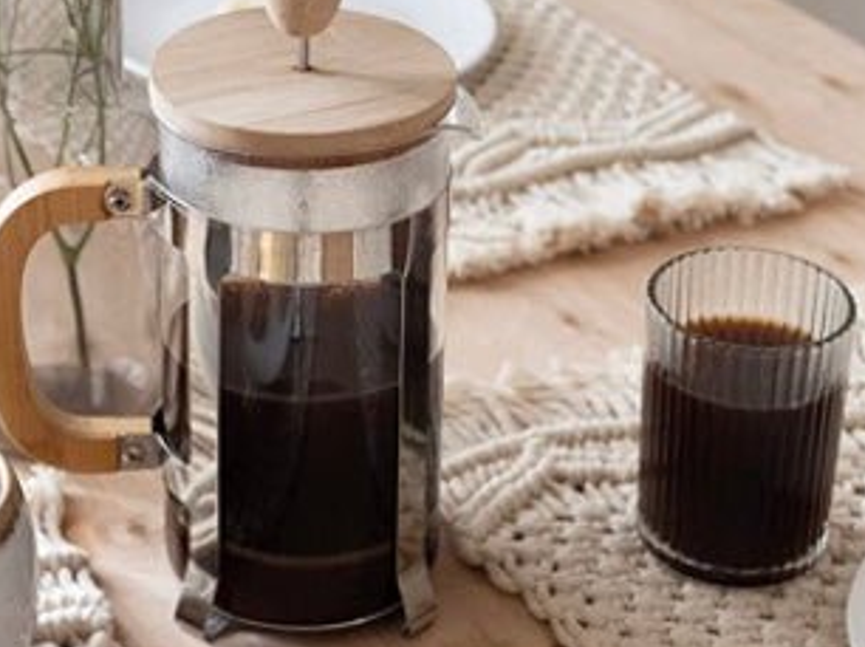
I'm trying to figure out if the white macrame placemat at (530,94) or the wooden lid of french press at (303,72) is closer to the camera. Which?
The wooden lid of french press.

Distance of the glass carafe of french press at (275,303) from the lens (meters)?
1.26 metres.

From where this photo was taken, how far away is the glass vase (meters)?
1.37 metres.

